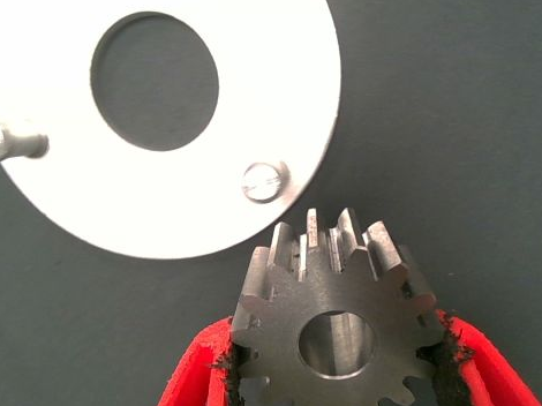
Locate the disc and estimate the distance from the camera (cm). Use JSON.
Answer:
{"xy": [62, 187], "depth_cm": 17.6}

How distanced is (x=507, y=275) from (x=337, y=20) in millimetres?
124

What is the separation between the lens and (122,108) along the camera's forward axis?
0.573 feet

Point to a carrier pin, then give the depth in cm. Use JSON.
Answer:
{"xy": [265, 181], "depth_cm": 16.3}

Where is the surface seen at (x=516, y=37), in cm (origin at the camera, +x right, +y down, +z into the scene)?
(9.2, -6.2, 16.3)

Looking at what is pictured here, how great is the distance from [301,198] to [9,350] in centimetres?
14.5

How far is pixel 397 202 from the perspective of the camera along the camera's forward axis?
6.97 inches

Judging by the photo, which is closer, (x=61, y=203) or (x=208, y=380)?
(x=208, y=380)

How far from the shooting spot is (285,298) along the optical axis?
8.1 cm

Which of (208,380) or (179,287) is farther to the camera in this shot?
(179,287)

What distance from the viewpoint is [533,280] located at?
179 mm

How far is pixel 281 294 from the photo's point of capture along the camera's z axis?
8.1 centimetres

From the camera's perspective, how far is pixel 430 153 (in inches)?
6.79

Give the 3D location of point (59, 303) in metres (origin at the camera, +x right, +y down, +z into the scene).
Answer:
(-0.090, 0.043, 0.192)

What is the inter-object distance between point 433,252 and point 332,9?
10.2cm

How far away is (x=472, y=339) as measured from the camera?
7.7cm

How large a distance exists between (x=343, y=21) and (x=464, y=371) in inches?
5.25

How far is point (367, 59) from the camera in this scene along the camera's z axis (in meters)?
0.17
